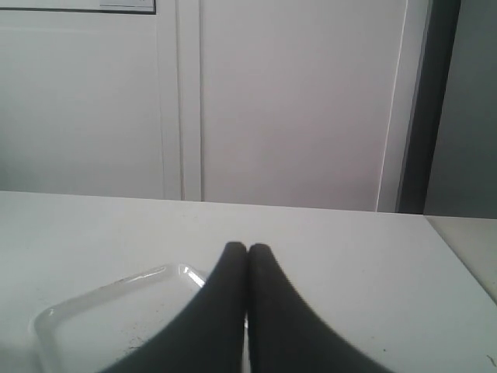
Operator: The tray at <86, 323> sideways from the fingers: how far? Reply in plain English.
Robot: Roughly 17.6 centimetres to the left.
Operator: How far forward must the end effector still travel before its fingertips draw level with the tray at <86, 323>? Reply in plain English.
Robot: The tray at <86, 323> is 24.3 centimetres ahead.
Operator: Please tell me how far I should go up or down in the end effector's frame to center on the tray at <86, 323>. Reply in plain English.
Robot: Go 23.8 centimetres down.
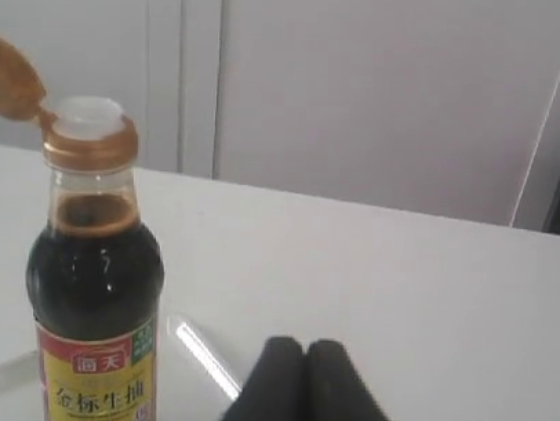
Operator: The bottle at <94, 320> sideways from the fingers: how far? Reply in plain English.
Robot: Roughly 9.8 centimetres to the left.
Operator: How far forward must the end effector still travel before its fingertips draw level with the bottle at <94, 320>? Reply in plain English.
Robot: The bottle at <94, 320> is 18.7 centimetres ahead.
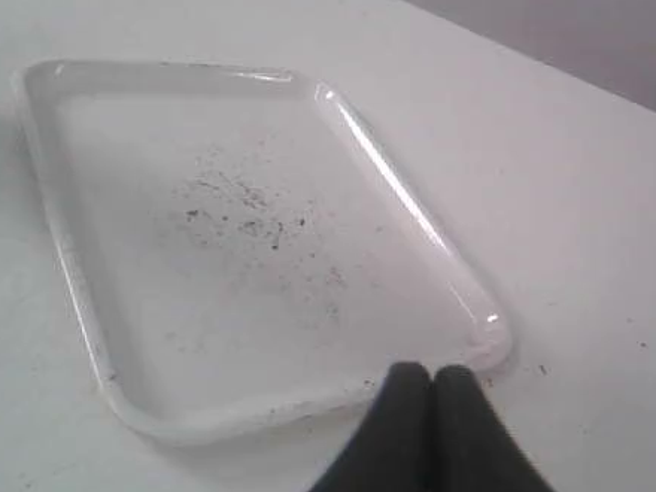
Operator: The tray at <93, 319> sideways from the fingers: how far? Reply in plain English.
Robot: Roughly 13.6 centimetres to the left.
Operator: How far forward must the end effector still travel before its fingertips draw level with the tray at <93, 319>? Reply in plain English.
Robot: The tray at <93, 319> is 16.9 centimetres ahead.
